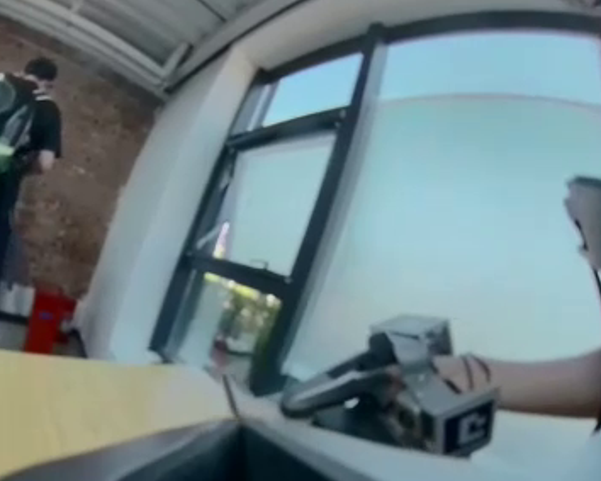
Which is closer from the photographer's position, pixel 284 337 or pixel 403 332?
pixel 403 332

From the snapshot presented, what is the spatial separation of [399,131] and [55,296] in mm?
2147

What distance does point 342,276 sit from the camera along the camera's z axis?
1.045 m

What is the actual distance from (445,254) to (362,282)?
314mm

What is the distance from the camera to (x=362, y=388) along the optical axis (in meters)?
0.224

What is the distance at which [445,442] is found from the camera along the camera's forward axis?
0.478 feet

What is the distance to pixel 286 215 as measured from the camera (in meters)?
1.414

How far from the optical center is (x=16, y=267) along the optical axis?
138.3 cm

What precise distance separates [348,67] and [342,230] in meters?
1.187

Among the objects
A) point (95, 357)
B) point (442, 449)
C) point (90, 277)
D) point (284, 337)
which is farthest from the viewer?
point (90, 277)

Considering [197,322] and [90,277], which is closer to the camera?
[197,322]

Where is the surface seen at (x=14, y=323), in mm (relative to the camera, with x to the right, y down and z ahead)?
(-2459, 614, 1278)

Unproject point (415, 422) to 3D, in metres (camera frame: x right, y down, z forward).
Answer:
(0.096, 0.133, 0.166)

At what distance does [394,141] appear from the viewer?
1.154 meters

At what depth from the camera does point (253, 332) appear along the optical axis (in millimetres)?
1322

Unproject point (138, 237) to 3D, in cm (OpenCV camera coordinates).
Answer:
(-105.0, -5.8, 147.2)

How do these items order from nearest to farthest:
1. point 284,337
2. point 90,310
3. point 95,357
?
point 284,337, point 95,357, point 90,310

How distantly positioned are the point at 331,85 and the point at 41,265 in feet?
9.085

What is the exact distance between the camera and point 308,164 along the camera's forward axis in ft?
4.798

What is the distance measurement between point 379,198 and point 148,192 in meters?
1.527

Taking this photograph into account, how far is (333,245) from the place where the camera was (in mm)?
1091

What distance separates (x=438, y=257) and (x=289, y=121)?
1088 millimetres

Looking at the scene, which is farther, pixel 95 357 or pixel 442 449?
pixel 95 357
